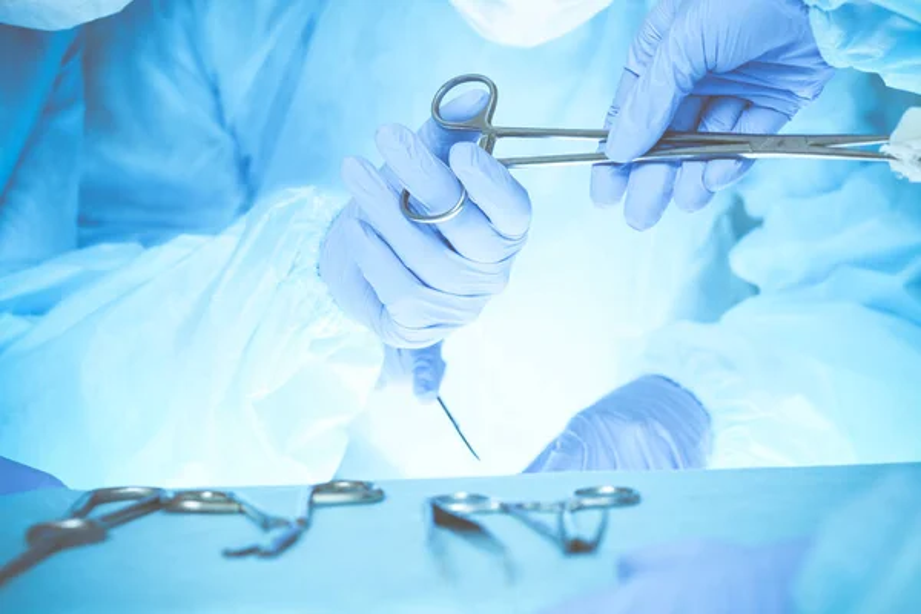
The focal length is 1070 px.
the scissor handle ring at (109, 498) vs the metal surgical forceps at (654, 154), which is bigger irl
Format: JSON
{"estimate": "metal surgical forceps"}
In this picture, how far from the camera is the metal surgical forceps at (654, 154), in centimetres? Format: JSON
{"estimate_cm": 51.7}
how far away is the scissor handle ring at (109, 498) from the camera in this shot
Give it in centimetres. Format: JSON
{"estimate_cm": 37.4}
